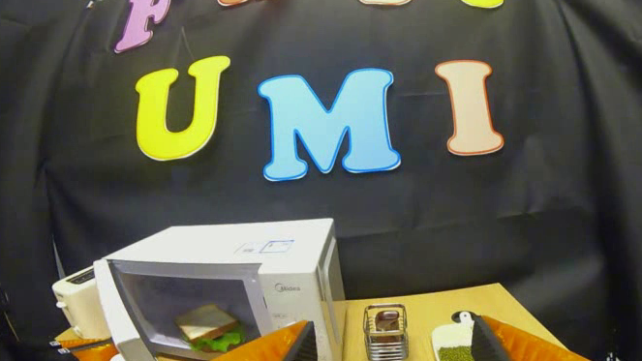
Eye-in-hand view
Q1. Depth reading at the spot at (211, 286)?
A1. 0.576 m.

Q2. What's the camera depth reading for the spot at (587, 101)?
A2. 0.617 m.

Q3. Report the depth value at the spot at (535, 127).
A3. 0.710 m.

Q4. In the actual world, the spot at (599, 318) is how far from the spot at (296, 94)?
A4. 1.129 m.

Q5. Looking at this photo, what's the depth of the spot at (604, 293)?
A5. 0.540 m.

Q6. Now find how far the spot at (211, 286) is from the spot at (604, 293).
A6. 1.009 m.

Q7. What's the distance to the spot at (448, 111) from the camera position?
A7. 0.753 m.

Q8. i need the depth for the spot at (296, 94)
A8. 0.790 m.

